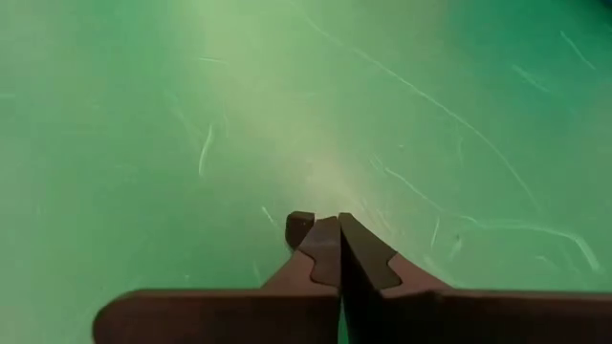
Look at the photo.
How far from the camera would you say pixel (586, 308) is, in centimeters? 3.4 cm
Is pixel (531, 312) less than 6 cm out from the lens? Yes
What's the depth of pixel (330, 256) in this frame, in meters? 0.071 m
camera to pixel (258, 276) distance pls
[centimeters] 9.9 cm
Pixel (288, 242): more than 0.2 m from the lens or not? No
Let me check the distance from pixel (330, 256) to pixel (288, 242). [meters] 0.034 m
